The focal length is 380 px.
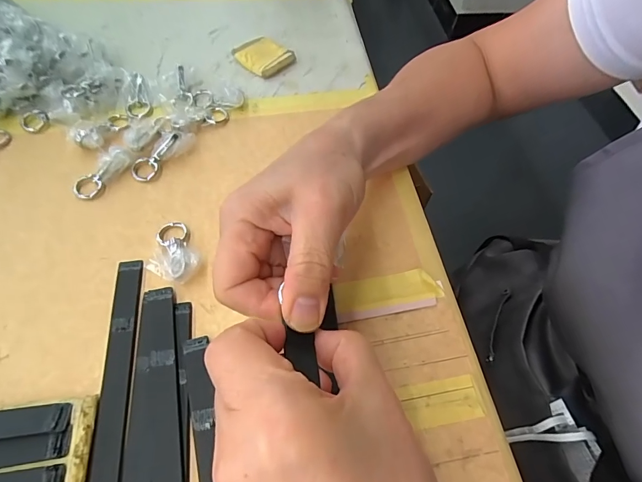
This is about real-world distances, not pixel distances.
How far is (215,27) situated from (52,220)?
10.68 inches

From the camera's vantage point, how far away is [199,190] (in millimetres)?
305

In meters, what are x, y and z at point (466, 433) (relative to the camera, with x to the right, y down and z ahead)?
(0.083, 0.109, 0.213)

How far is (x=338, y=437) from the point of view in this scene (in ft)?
0.41

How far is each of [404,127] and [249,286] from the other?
0.16 meters

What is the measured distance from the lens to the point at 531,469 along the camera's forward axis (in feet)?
0.89

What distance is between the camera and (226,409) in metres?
0.13

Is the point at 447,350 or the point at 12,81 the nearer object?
the point at 447,350

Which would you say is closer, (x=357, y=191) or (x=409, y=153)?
(x=357, y=191)

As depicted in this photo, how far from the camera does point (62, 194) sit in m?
0.30

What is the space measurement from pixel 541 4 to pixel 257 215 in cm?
28.8

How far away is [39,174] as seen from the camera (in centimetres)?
30.9

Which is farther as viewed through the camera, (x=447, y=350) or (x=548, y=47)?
(x=548, y=47)

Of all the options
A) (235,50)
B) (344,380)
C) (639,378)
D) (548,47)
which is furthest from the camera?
(235,50)

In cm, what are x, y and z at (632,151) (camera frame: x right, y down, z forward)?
(17.2, -4.9, 20.6)

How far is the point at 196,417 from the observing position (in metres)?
0.21

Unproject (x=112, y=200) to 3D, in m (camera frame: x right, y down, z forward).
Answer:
(-0.163, -0.032, 0.298)

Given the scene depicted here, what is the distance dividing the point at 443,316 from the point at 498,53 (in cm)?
22.9

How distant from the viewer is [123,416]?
0.714 ft

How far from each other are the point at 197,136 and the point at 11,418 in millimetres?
233

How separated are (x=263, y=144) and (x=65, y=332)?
0.20 m

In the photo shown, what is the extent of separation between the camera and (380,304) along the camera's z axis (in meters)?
0.25

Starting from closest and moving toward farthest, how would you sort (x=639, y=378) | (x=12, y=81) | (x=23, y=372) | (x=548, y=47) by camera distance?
(x=639, y=378), (x=23, y=372), (x=548, y=47), (x=12, y=81)
